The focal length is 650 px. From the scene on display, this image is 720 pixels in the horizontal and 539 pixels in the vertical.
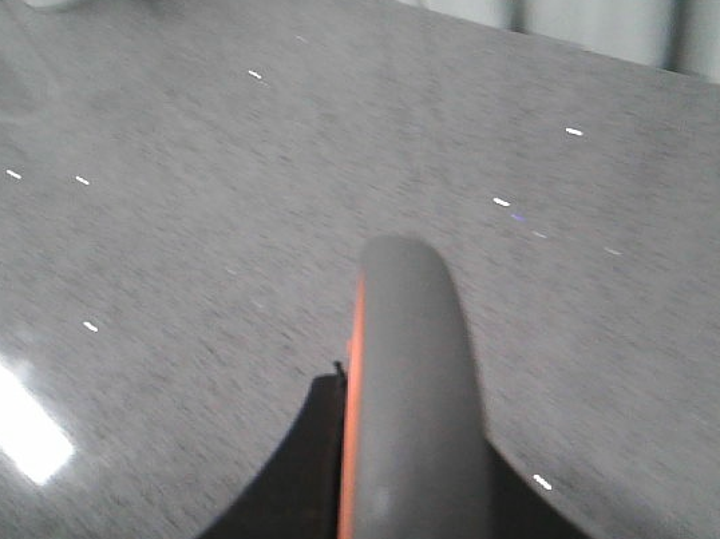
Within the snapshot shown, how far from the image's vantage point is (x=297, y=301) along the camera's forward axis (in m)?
0.504

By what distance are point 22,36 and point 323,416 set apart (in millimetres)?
962

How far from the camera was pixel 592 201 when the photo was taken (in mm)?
497

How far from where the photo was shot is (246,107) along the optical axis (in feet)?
2.195

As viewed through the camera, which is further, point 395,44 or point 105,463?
point 395,44

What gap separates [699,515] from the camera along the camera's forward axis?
354 mm

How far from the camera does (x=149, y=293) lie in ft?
1.782

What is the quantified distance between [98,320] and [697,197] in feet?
1.549

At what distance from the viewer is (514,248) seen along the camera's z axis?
488 mm

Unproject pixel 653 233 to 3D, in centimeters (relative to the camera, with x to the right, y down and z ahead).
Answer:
(21.2, -2.6, 46.7)

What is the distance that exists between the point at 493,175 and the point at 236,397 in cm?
26.7

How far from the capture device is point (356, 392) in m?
0.086

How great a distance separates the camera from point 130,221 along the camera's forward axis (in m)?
0.603

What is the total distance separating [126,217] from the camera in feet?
1.995

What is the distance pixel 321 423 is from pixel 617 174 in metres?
0.472

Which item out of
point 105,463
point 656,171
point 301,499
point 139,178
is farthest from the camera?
point 139,178

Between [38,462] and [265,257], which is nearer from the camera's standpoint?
[38,462]

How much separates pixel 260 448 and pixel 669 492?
0.248 metres

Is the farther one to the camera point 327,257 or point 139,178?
point 139,178

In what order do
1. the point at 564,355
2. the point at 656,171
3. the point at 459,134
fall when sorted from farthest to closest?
1. the point at 459,134
2. the point at 656,171
3. the point at 564,355

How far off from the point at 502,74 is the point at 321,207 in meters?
0.220

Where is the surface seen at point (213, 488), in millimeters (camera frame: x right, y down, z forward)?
(-93, 140, 429)

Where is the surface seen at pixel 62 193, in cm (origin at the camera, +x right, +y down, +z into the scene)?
(-28.9, -7.5, 65.0)
